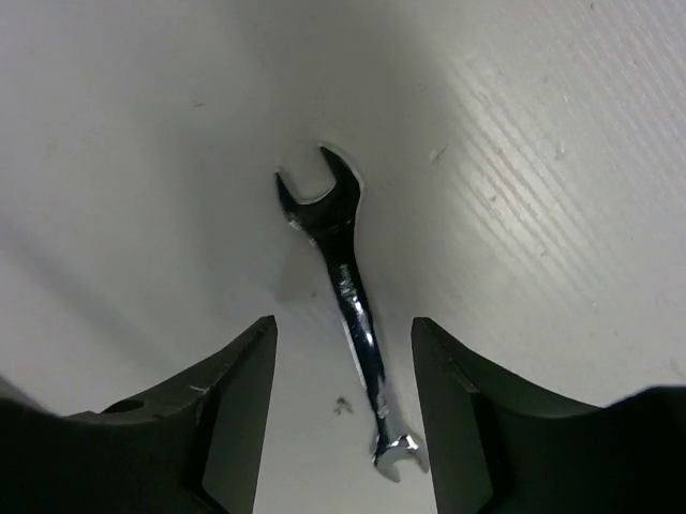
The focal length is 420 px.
What is the depth value of the open-end wrench located at (346,289) in millimeters?
154 mm

How far from the camera would you say the surface at (94,367) is in millimeters?
181 mm

What's the 3D distance the open-end wrench located at (346,289) to the surface at (94,367) in millimeters?
118 mm

How far is the surface at (444,372) from where the picture was taken in millimeters?
94 mm

Relative to the camera, is the surface at (218,487) farther off than the surface at (219,71)?
No

How far would I have to move to get from the surface at (179,308) to the surface at (218,487) in a straight line in millimeters?
99 mm

